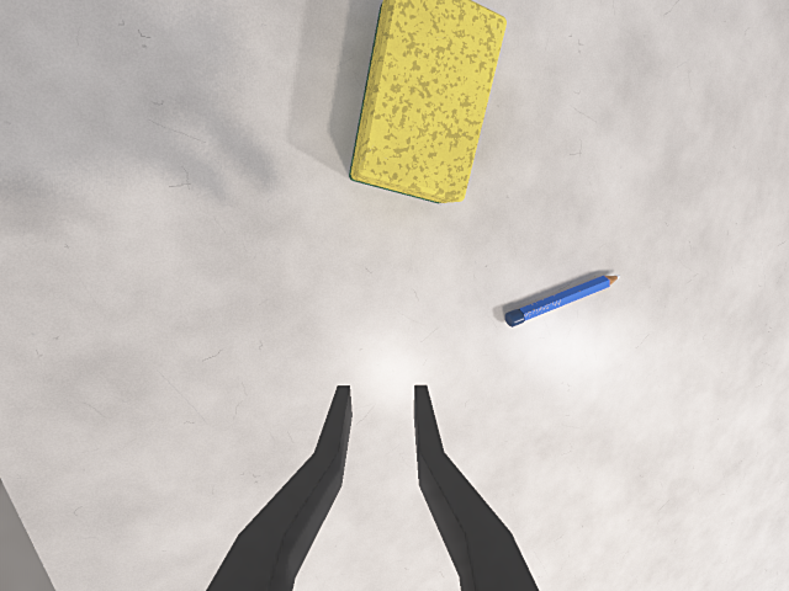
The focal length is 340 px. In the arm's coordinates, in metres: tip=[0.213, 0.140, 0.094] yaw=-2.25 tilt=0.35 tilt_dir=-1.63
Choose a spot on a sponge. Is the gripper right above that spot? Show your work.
Sponge: pixel (427, 96)
Going straight down, the gripper lands at: (339, 313)
Gap right in the picture ≈ 0.042 m
Gap up in the picture ≈ 0.111 m
Picture right, in the arm's axes = (cos(yaw), sin(yaw)) = (cos(-2.25), sin(-2.25)) = (-0.628, -0.778)
Picture up, in the arm's axes = (-sin(yaw), cos(yaw)) = (0.778, -0.628)
Move = gap right · picture right + gap up · picture up = 0.042 · (-0.628, -0.778) + 0.111 · (0.778, -0.628) = (0.060, -0.102) m
New position = tip + move = (0.213, 0.140) + (0.060, -0.102) = (0.273, 0.038) m
Distance to move = √(0.060² + (-0.102)²) = 0.118 m
Lined up (within 0.02 m)? 0.118 ≥ 0.02, so no
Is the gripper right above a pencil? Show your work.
Pencil: pixel (557, 301)
Going straight down, the gripper lands at: (339, 313)
Gap right in the picture ≈ 0.150 m
Gap up in the picture ≈ -0.002 m
Picture right, in the arm's axes = (cos(yaw), sin(yaw)) = (cos(-2.25), sin(-2.25)) = (-0.628, -0.778)
Picture up, in the arm's axes = (-sin(yaw), cos(yaw)) = (0.778, -0.628)
Move = gap right · picture right + gap up · picture up = 0.150 · (-0.628, -0.778) + (-0.002) · (0.778, -0.628) = (-0.096, -0.115) m
New position = tip + move = (0.213, 0.140) + (-0.096, -0.115) = (0.117, 0.025) m
Distance to move = √((-0.096)² + (-0.115)²) = 0.150 m
Lined up (within 0.02 m)? 0.150 ≥ 0.02, so no
